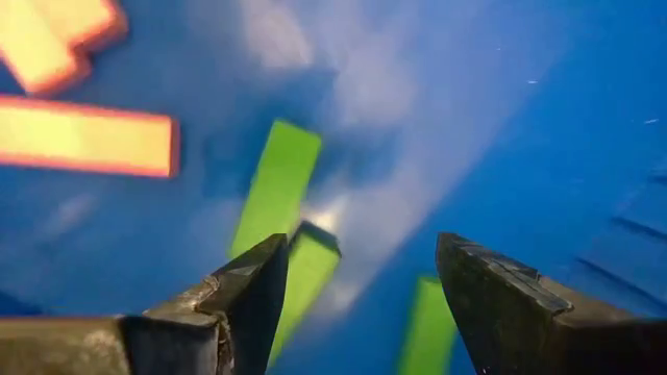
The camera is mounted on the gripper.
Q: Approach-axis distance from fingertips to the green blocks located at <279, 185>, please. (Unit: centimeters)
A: 6.6
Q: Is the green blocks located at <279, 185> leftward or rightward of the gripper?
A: left
